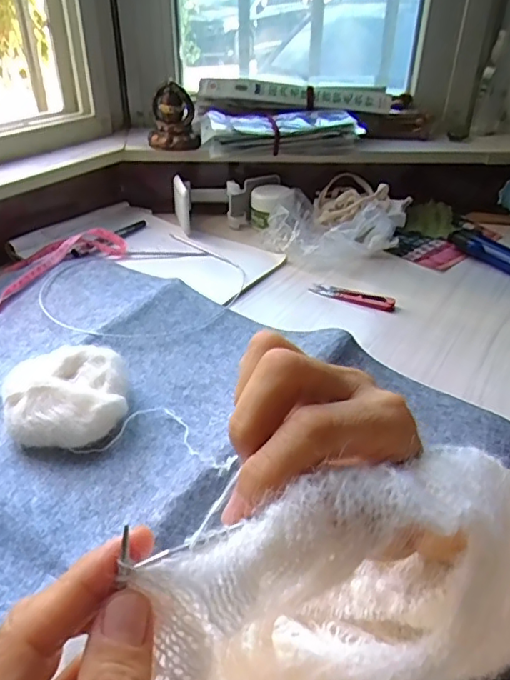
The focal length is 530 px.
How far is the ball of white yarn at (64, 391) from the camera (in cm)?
43.7
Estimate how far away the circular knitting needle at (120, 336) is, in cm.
63.5
